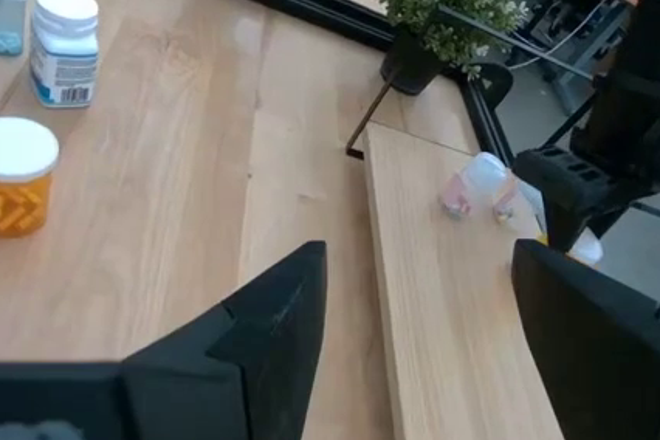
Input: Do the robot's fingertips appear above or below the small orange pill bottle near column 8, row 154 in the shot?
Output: Below.
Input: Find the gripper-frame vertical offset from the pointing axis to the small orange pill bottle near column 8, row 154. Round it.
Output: Down by 3 cm.
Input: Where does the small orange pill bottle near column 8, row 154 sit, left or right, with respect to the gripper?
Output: Left.
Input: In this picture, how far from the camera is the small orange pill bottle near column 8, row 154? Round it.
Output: 28 cm.
